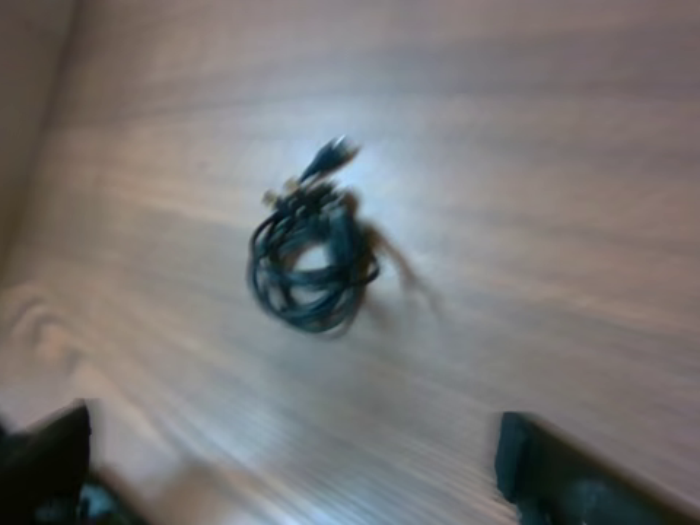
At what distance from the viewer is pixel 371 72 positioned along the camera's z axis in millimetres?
456

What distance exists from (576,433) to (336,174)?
28.8 cm

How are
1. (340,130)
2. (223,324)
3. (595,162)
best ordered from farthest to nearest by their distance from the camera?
(223,324) → (340,130) → (595,162)

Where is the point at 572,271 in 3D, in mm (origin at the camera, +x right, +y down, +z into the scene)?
(152, 7, 342)

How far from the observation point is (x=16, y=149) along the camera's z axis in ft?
2.64

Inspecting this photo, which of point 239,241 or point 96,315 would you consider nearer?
point 239,241

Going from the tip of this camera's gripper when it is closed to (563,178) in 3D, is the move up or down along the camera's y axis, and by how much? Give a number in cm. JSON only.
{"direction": "up", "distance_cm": 9.5}

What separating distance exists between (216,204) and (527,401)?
0.38 metres

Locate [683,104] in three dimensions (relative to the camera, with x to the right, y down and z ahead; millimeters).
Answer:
(213, -102, 325)

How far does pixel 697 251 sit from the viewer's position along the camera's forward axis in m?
0.31

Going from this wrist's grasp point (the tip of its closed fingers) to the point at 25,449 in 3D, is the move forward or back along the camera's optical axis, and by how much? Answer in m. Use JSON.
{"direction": "back", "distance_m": 0.026}

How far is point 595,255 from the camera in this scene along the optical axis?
336mm

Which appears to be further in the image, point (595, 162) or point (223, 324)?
point (223, 324)

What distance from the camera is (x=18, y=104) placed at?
79.1 cm

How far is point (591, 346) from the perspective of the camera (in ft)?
1.08

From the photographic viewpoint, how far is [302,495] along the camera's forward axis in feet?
1.39

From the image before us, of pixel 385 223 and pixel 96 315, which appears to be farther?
pixel 96 315

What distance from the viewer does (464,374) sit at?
36.8cm

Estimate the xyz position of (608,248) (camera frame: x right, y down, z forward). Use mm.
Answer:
(172, -9, 333)

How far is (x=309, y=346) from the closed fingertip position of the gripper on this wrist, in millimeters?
354

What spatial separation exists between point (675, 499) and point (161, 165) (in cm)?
60.6

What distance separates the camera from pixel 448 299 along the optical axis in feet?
1.26

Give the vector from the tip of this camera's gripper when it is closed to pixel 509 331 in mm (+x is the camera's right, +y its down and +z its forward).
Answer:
(125, 16, 262)

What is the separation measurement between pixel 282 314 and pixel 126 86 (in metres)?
0.49

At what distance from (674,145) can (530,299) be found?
13.3 centimetres

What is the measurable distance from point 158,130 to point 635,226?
22.18 inches

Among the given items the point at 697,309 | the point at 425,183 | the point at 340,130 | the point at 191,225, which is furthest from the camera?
the point at 191,225
